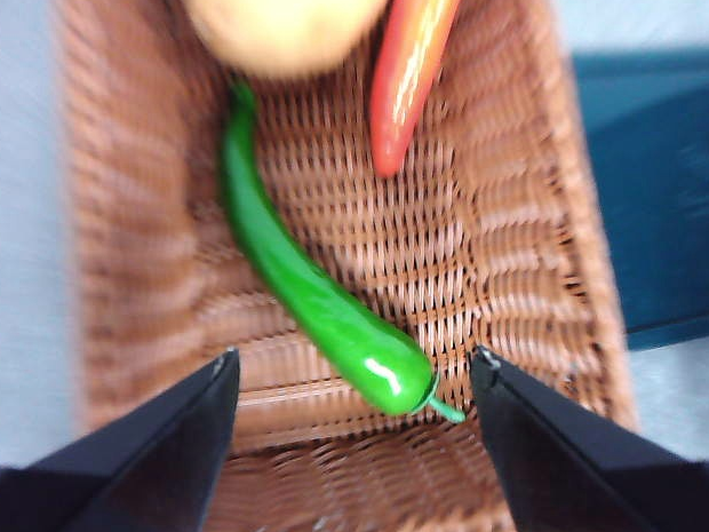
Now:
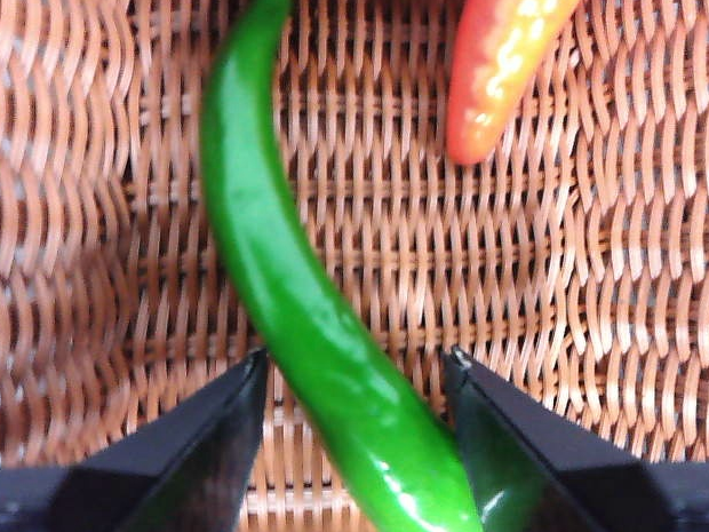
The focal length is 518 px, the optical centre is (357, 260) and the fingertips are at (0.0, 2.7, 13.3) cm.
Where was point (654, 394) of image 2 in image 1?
[514, 296]
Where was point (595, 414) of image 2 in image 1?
[487, 317]
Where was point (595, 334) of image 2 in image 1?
[479, 269]
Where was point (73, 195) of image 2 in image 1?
[160, 218]
